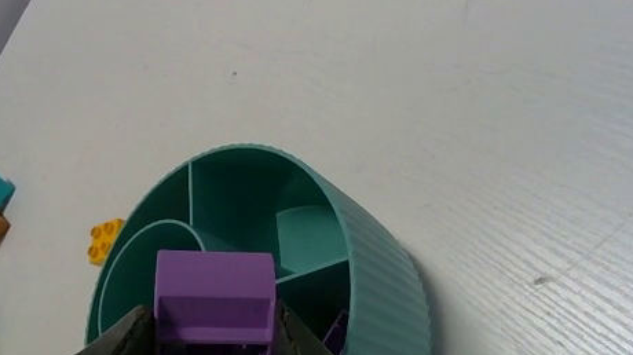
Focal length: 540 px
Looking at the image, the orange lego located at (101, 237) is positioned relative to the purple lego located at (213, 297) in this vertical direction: up.
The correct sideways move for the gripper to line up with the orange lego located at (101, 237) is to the left.
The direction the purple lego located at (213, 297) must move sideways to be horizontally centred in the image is right.
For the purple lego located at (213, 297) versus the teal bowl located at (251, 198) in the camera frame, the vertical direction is down.
